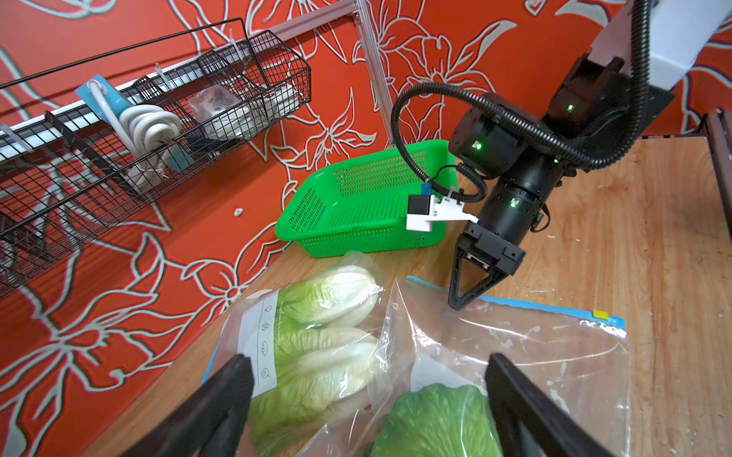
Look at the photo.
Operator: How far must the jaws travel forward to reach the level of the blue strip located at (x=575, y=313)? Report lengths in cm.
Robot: 17.2 centimeters
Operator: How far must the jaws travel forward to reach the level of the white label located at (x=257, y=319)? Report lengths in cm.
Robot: 19.0 centimeters
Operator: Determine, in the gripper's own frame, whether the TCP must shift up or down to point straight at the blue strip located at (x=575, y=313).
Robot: Down
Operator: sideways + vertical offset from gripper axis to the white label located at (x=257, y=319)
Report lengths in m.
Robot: 0.152 meters to the left / 0.179 meters down
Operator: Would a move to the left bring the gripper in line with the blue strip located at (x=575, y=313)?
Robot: No
